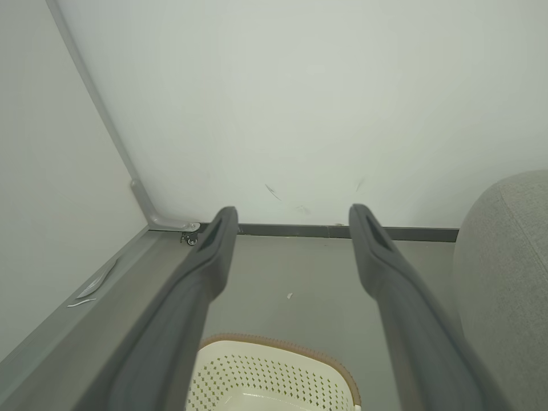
Could you estimate how far pixel column 55, row 52 is from the camera? Answer: 0.723 metres or so.
How far away does pixel column 197, row 103 sit from the point where this was shot? Answer: I'd estimate 0.758 metres.
Along the viewing direction, how far away is pixel column 87, row 193? Answer: I'd say 0.806 metres.
Estimate the distance from the camera to pixel column 423, row 357. Answer: Close to 0.063 metres.
Does pixel column 546, row 281 lie beyond 0.13 metres of the camera? Reply YES or NO. Answer: YES
Tell me how far into the scene pixel column 355, row 318 sits, measured from the camera. Answer: That's 0.636 metres.
Find the depth of pixel column 149, row 112. Answer: Its depth is about 0.817 metres.
Could you work out the distance between pixel column 87, row 193 and pixel column 355, row 318? Answer: ~0.790 metres
